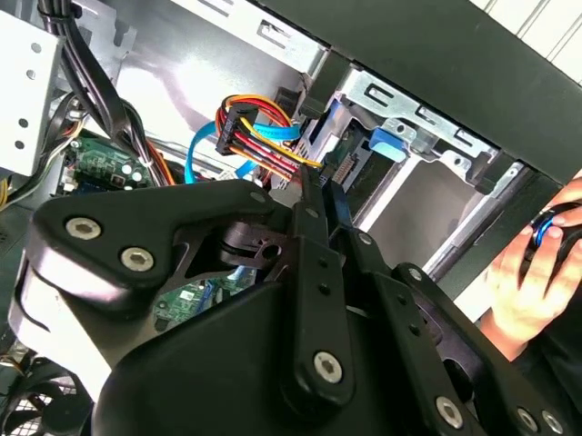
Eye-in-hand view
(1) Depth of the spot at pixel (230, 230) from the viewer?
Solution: about 106 mm
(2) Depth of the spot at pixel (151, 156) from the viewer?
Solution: about 246 mm
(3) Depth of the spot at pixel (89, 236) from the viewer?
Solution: about 68 mm
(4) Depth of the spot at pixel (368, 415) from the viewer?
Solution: about 67 mm
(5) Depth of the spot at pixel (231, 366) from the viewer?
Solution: about 64 mm
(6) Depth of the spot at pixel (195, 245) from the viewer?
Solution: about 96 mm
